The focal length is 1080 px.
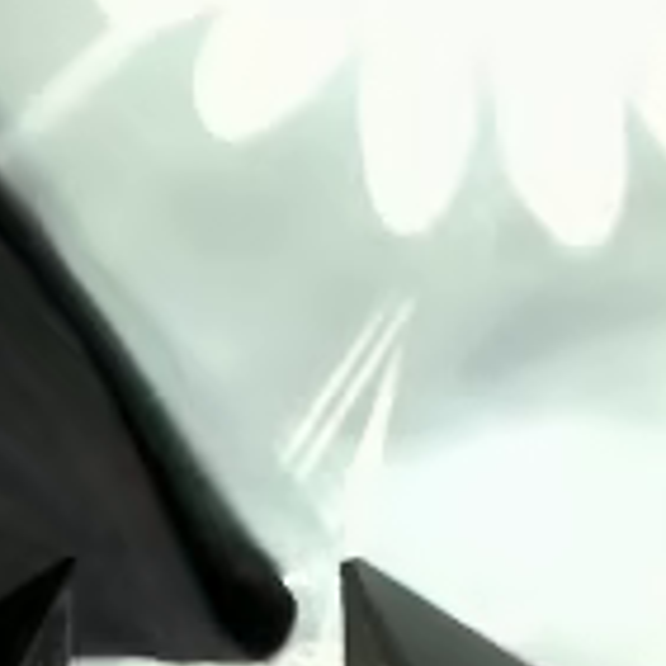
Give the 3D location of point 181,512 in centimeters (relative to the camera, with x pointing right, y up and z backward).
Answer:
(-3.3, -3.9, -23.3)

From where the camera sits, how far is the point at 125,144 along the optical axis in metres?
0.179

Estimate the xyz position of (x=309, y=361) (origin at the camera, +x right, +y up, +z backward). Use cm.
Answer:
(-0.4, -0.5, -19.3)

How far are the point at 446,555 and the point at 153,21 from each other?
0.113 metres

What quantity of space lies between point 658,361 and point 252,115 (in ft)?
0.233

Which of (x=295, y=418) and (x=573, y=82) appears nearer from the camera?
(x=573, y=82)

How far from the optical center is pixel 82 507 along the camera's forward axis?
246 millimetres

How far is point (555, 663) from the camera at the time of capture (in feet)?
0.716

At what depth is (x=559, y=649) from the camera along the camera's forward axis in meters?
0.216

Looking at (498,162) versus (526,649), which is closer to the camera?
(498,162)

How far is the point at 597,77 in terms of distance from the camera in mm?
145

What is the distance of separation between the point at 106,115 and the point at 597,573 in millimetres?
118

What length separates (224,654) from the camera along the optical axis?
0.261m

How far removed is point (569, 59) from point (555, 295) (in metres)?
0.037

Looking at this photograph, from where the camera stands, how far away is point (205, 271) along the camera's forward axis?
0.621ft

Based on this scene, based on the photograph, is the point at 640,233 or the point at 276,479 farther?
the point at 276,479

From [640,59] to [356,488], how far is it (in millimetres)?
98

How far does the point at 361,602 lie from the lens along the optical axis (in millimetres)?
177

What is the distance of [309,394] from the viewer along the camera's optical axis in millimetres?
198

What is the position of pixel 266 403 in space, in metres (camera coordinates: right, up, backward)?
(-0.012, -0.013, -0.204)

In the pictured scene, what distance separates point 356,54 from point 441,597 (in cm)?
11.4
